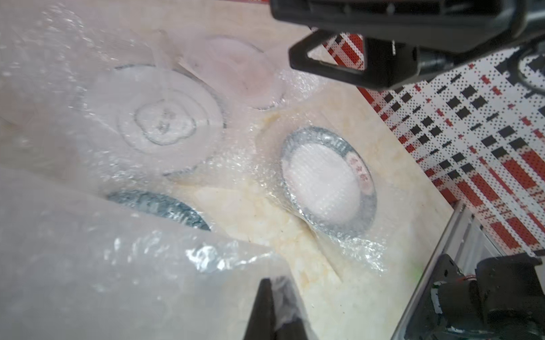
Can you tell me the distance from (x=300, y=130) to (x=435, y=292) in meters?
0.350

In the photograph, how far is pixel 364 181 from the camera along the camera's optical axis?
454 mm

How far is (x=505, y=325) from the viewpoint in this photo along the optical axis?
11.08 inches

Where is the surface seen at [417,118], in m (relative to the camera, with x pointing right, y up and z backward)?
(0.383, 0.129, -0.595)

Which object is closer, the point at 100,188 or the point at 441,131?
the point at 100,188

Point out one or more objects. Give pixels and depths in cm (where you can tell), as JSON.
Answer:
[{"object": "bubble wrap", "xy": [87, 277]}, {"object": "dark-rimmed plate", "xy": [160, 206], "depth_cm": 27.4}]

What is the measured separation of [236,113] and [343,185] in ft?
0.768

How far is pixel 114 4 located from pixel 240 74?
25.2cm

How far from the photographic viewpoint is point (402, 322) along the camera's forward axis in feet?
1.146

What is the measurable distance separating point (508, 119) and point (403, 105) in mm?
206

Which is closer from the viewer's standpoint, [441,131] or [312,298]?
[312,298]

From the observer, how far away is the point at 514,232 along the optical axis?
529mm

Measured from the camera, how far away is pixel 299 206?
1.177 feet

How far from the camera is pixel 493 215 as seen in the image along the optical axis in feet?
1.802

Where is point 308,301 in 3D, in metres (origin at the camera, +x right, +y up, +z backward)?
(0.048, -0.163, -0.305)

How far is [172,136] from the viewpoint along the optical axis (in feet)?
1.065

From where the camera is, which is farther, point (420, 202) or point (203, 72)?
point (420, 202)

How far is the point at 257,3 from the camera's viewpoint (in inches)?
25.06
